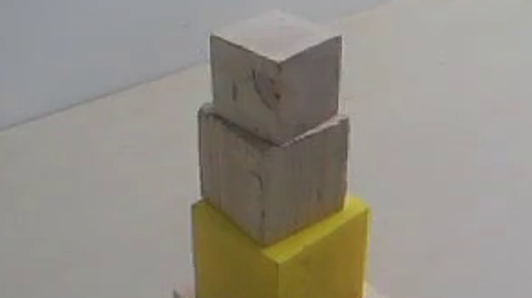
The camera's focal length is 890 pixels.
Operator: Fingers open to 110 mm. Is the smaller pale wood cube at (274, 62) narrow enough for them?
Robot: yes
Operator: For reaching the smaller pale wood cube at (274, 62), does the yellow cube at (313, 270) go up or down in the picture?
Robot: up
